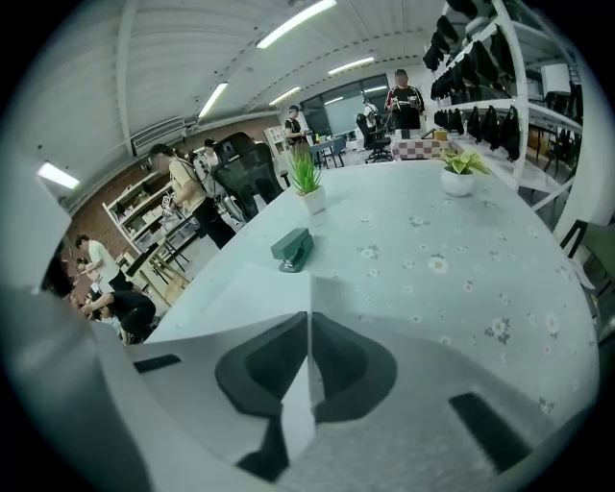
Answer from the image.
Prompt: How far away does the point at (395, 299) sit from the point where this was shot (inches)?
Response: 4.7 in

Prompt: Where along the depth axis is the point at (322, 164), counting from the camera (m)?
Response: 3.792 m

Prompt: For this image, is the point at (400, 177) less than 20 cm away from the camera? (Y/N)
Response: N

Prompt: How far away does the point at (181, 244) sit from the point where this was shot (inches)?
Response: 111.8 in

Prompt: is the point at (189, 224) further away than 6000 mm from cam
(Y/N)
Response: N

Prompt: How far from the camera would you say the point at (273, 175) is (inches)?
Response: 46.3 in

